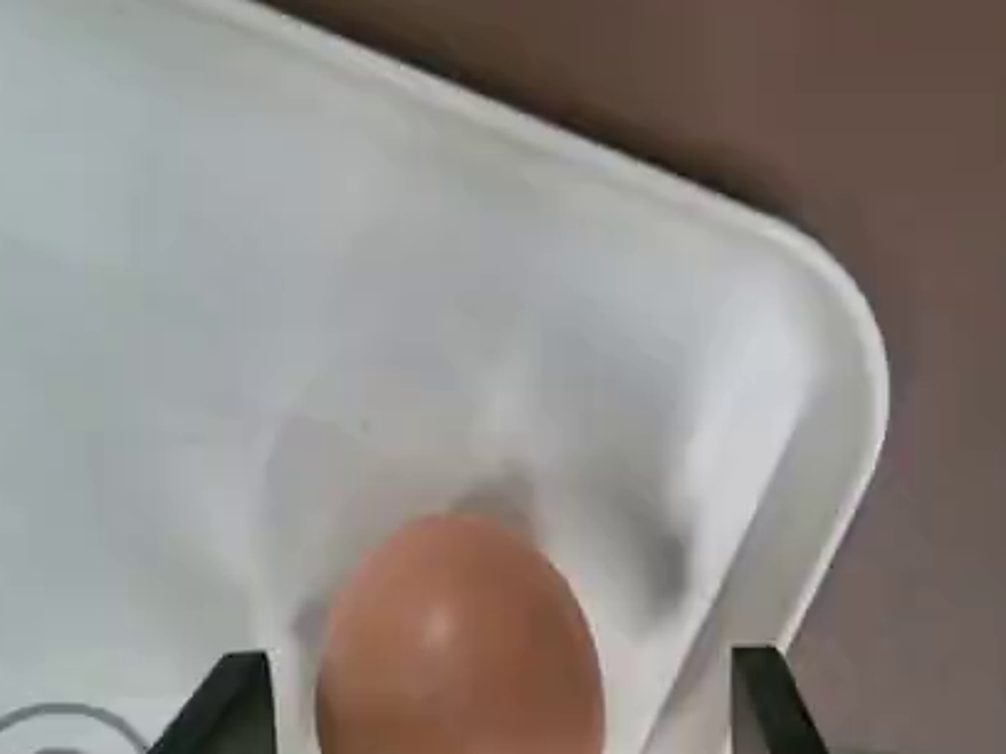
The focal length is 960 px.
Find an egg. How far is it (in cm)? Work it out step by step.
Pixel: (456, 676)
Edges: (315, 708), (604, 708)
Apparent size = 604 − 315 = 289 px
True size ≈ 4.3 cm
Distance from the camera = focal length × true size ÷ apparent size = 960 × 4.3 ÷ 289 = 14.3 cm
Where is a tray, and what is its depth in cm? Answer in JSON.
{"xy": [166, 292], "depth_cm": 14.5}
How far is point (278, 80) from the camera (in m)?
0.14
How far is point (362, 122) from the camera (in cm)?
14.3
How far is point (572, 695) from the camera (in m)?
0.14
